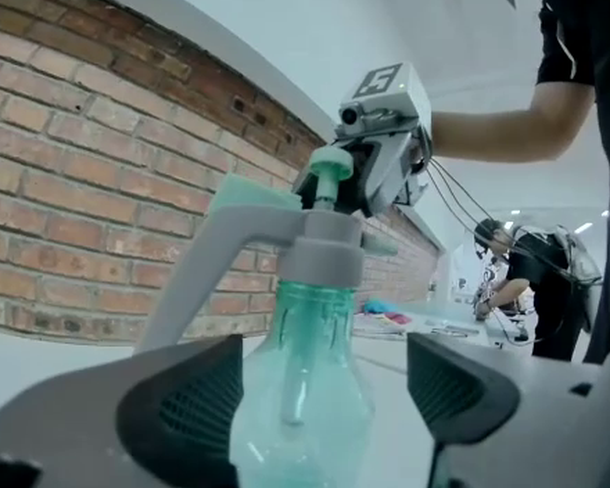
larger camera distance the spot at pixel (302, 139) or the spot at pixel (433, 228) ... The spot at pixel (433, 228).
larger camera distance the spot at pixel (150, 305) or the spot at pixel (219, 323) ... The spot at pixel (219, 323).
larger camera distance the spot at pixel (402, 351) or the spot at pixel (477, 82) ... The spot at pixel (477, 82).
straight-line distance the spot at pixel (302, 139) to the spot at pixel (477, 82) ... 222.4 cm.
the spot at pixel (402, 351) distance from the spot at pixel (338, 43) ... 108.1 cm.
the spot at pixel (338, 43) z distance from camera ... 57.1 cm.
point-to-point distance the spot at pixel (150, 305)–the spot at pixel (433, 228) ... 195.7 cm.
